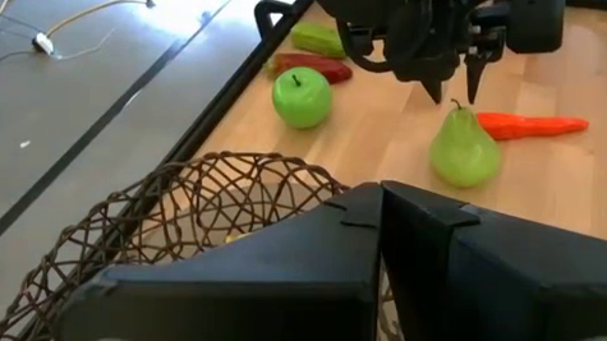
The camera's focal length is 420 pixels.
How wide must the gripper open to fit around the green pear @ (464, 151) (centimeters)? Somewhere near 8.1 cm.
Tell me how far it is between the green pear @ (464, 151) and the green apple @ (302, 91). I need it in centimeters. My estimate is 22.5 cm.
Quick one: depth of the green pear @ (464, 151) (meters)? 0.469 m from the camera.
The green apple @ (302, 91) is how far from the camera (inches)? 22.0 in, roughly.
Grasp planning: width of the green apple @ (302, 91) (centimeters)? It's about 8.0 cm across.
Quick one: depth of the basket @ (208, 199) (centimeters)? The camera is 46.9 cm from the basket @ (208, 199).
